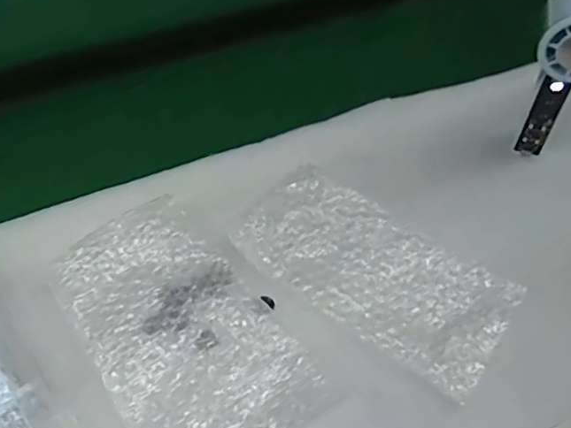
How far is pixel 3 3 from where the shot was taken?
27.12 inches

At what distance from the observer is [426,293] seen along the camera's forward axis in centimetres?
42.8

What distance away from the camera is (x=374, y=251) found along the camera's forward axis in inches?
17.71

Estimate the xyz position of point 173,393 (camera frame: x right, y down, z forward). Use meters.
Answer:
(-0.074, 0.118, 0.370)

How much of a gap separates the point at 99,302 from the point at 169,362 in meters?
0.071

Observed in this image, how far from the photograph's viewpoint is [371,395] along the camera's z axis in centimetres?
37.1

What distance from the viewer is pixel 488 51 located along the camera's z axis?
3.723 feet

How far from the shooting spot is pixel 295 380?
0.363m

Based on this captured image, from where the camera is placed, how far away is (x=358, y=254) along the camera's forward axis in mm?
448

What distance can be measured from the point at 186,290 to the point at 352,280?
0.126m

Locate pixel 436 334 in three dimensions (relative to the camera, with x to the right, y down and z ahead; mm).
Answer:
(110, 88, 405)

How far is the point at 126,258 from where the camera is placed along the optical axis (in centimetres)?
42.7

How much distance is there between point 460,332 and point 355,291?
82mm

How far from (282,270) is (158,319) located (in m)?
0.098

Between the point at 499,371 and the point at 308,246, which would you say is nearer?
the point at 499,371

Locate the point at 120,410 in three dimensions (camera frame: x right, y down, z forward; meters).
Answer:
(-0.107, 0.129, 0.368)

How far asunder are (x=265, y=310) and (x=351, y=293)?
70 mm

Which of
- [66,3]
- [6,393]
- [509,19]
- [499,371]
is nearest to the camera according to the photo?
[6,393]

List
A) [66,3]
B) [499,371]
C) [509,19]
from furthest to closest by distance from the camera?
[509,19] → [66,3] → [499,371]

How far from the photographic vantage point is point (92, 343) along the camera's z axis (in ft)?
1.270

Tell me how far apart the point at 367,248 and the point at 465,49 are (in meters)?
0.877

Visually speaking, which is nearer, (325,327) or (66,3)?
(325,327)

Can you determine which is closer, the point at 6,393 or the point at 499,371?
the point at 6,393
